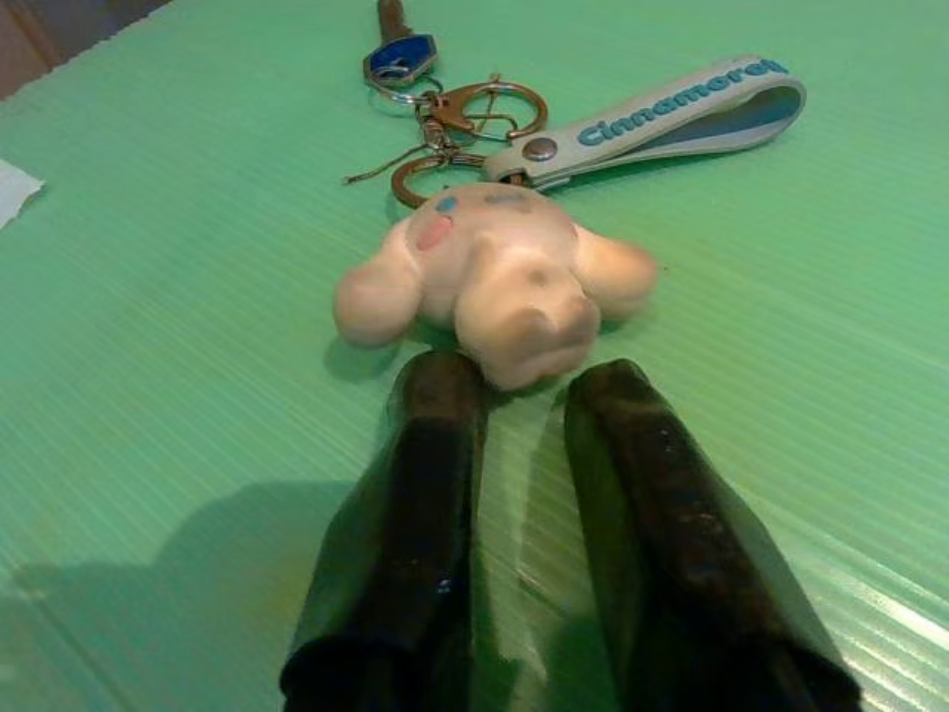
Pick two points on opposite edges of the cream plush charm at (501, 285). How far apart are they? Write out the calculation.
Physical span ~ 4.6 cm
Opposite edges: (380, 247), (615, 321)
Span in pixels = sqrt((615 - 380)**2 + (321 - 247)**2) = 246 px
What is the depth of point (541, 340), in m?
0.094
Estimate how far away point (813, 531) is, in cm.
8.9
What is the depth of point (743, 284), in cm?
11.7
